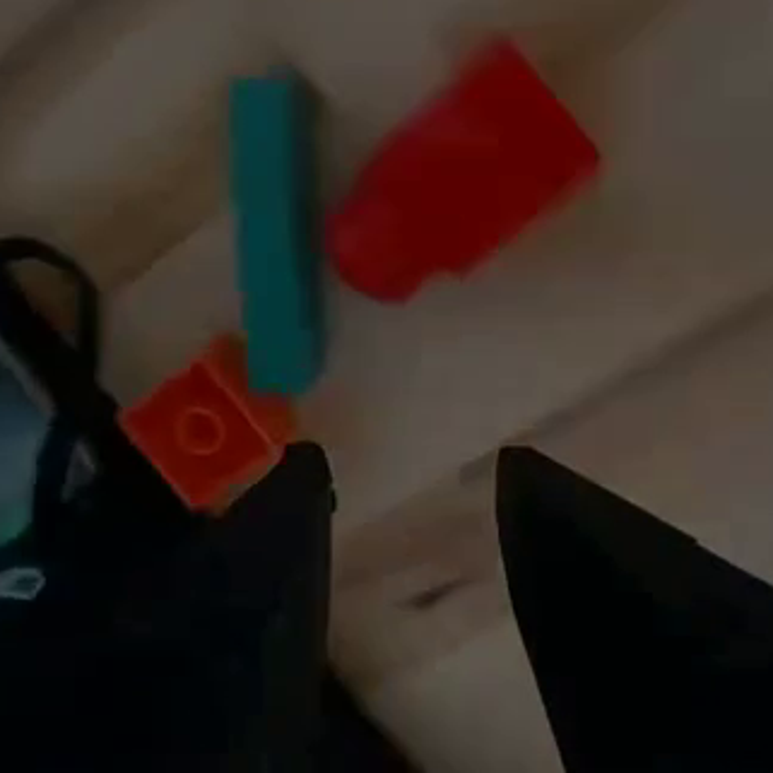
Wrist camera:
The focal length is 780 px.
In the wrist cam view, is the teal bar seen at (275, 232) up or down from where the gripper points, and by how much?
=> up 0.8 inches
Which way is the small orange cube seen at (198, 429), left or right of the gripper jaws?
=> left
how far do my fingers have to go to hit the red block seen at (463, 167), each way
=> right 0.5 inches, up 1.4 inches, forward 2.5 inches
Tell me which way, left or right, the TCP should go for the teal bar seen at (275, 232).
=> left
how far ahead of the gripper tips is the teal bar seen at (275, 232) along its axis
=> approx. 3.1 inches
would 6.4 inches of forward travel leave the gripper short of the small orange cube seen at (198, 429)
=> no
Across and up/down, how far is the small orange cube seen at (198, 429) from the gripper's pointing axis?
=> left 1.9 inches, down 1.3 inches
